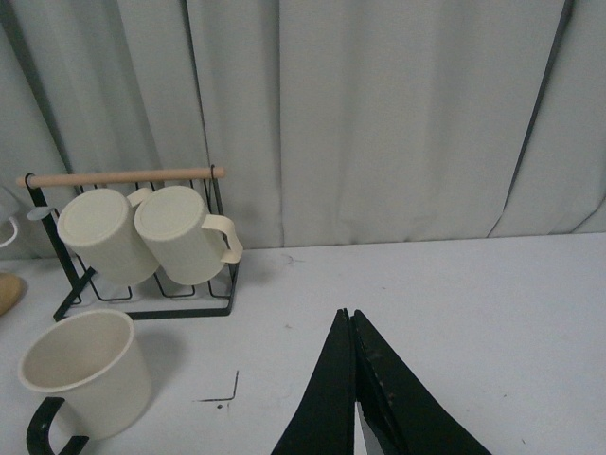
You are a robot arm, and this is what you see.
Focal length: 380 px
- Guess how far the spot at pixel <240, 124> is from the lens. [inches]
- Approx. 19.0 in.
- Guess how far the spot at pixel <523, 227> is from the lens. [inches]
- Approx. 24.0 in.
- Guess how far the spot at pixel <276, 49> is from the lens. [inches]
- Approx. 17.3 in.
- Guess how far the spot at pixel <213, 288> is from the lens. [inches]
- Approx. 20.8 in.
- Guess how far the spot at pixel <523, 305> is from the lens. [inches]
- Approx. 19.5 in.
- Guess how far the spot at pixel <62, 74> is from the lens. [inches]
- Approx. 17.5 in.
